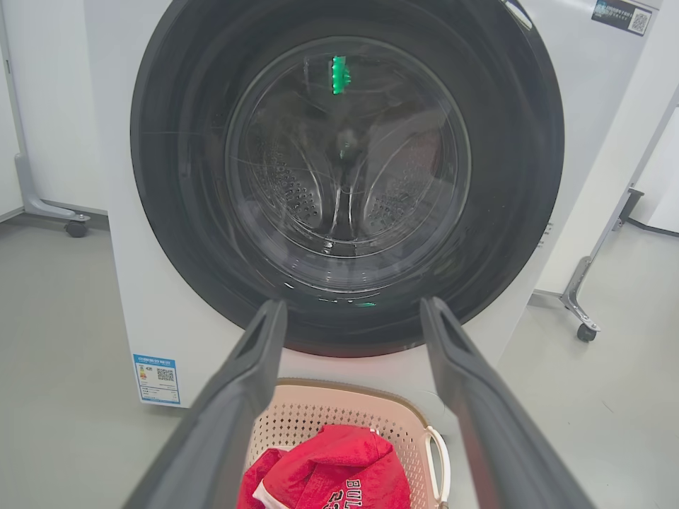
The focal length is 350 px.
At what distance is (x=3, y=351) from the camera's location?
0.552m

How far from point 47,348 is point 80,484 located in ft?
0.880

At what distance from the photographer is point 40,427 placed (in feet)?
1.542

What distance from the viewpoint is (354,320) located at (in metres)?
0.436

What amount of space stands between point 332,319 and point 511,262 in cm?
21.8

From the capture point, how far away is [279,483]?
362 mm

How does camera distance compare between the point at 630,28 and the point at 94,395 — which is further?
the point at 94,395

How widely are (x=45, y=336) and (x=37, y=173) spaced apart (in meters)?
0.500

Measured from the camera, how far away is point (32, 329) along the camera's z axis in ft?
2.003

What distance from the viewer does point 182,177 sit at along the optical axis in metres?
0.367

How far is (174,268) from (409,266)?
0.286m

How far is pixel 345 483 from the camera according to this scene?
0.357m

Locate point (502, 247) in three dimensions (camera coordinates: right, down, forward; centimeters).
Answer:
(17.2, -0.8, 36.0)

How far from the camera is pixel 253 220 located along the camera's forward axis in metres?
0.427

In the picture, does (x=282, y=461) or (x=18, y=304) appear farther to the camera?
(x=18, y=304)

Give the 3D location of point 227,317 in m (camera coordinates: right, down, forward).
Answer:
(-0.136, 0.077, 0.425)
